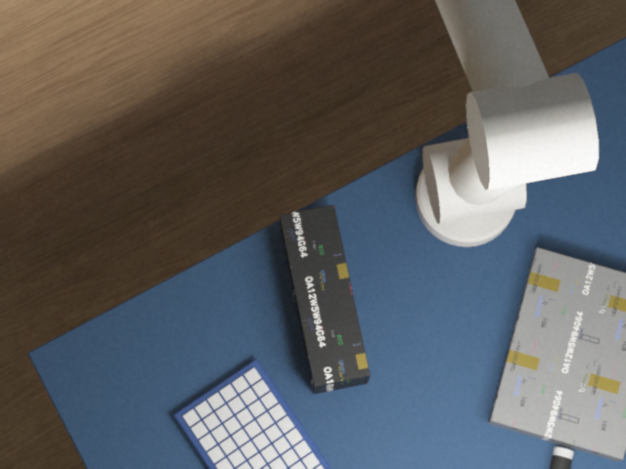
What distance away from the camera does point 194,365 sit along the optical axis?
6.751ft

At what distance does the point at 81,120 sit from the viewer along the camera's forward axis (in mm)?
2461

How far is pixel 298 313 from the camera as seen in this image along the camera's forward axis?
202.0 cm

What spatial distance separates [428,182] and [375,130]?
3.248 ft

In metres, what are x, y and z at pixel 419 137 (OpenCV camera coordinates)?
(0.202, -0.186, 3.004)

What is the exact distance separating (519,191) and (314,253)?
0.27 meters

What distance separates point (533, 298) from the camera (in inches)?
80.73

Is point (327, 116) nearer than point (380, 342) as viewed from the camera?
No

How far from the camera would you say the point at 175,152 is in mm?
2858

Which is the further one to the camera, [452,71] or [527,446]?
[452,71]

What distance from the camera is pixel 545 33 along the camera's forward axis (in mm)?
3056

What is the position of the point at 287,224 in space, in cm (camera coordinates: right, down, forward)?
(-3.3, -1.3, 202.8)

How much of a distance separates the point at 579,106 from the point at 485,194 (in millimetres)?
319

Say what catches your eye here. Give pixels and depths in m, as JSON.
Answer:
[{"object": "box", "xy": [567, 358], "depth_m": 2.033}]

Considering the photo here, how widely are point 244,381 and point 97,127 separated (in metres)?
0.66

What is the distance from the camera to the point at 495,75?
5.233 ft

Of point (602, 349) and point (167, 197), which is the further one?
point (167, 197)

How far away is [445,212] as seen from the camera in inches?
77.66
